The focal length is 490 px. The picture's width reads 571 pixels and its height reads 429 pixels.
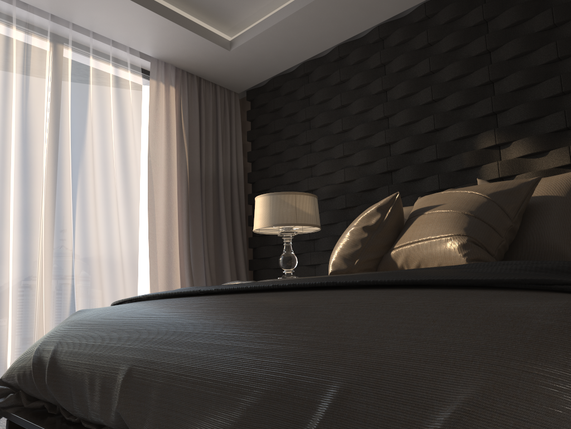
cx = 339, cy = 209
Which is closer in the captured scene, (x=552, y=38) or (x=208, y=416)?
(x=208, y=416)

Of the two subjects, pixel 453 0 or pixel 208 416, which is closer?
pixel 208 416

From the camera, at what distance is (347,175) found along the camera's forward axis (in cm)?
368

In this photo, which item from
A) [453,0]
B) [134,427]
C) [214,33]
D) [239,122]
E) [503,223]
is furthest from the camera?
[239,122]

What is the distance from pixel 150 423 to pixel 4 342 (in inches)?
93.8

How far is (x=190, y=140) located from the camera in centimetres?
416

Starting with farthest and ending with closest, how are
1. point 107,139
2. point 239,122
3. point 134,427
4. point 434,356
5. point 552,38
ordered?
point 239,122 → point 107,139 → point 552,38 → point 134,427 → point 434,356

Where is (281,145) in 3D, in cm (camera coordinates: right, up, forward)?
(-50, 55, 425)

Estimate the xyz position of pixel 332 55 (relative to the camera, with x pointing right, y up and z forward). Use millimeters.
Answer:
(-53, 1228, 3917)

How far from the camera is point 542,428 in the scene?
0.52 meters

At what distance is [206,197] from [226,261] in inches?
22.9

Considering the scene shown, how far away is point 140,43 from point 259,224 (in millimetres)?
1745

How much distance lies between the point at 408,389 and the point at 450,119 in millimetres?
2697

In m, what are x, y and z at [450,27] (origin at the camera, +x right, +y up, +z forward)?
(0.73, 1.19, 3.21)

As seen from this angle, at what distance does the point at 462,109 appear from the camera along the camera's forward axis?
10.2 feet

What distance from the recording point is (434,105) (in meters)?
3.25

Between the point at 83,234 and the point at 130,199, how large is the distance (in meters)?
0.44

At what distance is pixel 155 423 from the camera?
3.25 ft

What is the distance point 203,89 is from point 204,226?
1248mm

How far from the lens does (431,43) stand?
3.29 meters

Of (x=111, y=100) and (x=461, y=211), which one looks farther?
(x=111, y=100)

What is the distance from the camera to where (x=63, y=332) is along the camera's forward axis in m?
1.53

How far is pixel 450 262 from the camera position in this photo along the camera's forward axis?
1.82 m
